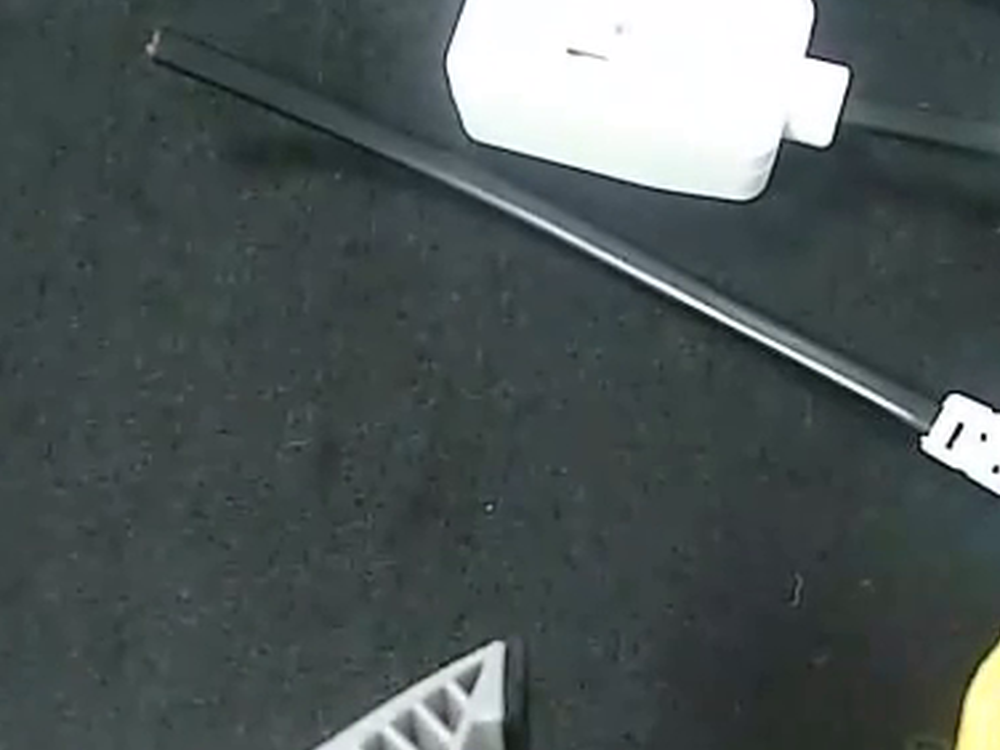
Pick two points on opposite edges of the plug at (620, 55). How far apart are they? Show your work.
Actual span ≈ 5.7 cm
Edge pixels: (460, 16), (842, 111)
Apparent span = √((842 - 460)² + (111 - 16)²) = 394 px
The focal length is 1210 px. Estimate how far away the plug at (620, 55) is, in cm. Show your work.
Distance from the camera = focal length · actual span / apparent span = 1210 · 5.7 / 394 = 17.5 cm
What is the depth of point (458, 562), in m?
0.18
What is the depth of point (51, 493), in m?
0.18
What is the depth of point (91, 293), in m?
0.19
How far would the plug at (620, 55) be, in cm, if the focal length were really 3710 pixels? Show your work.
Distance from the camera = focal length · actual span / apparent span = 3710 · 5.7 / 394 = 53.7 cm
